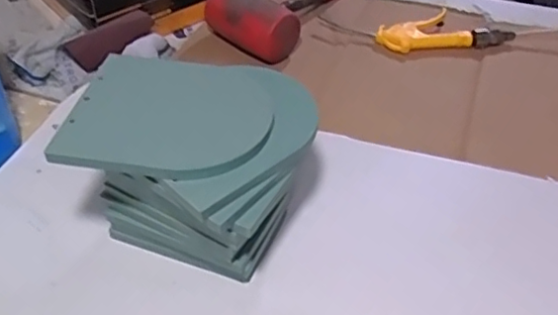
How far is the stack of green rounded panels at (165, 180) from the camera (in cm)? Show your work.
Edge pixels: (54, 133), (286, 211)
Actual span ≈ 22.8 cm
Span in the image = sqrt((286 - 54)^2 + (211 - 133)^2) = 245 px
Focal length ≈ 590 px
Depth = focal length * actual span / span in the image = 590 * 22.8 / 245 = 54.9 cm
